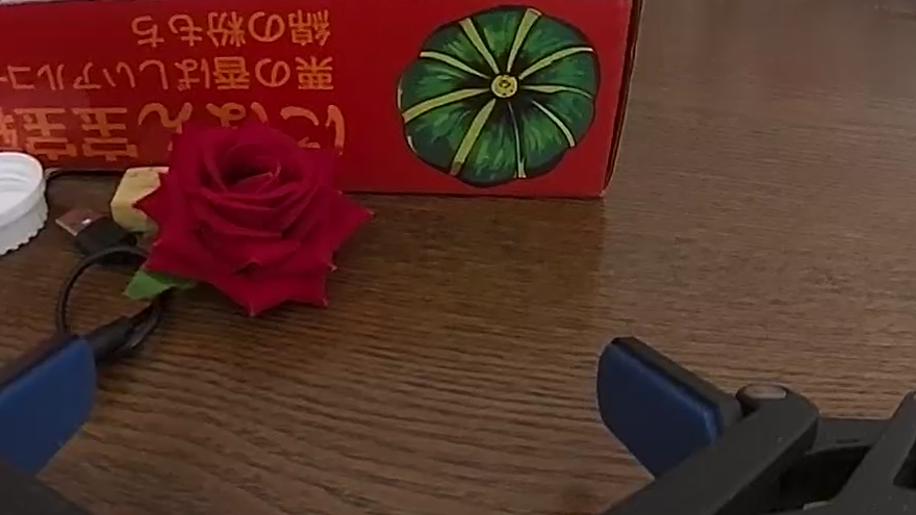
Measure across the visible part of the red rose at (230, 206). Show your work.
True span ≈ 5.0 cm
Endpoints: (163, 177), (335, 251)
Apparent span = sqrt((335 - 163)^2 + (251 - 177)^2) = 187 px
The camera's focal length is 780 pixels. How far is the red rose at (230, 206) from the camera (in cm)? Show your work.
Distance from the camera = focal length * true span / apparent span = 780 * 5.0 / 187 = 20.9 cm
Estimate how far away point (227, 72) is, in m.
0.229
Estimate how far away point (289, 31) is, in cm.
21.9
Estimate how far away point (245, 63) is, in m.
0.226
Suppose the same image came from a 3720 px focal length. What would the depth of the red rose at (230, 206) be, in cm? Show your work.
Distance from the camera = focal length * true span / apparent span = 3720 * 5.0 / 187 = 99.5 cm
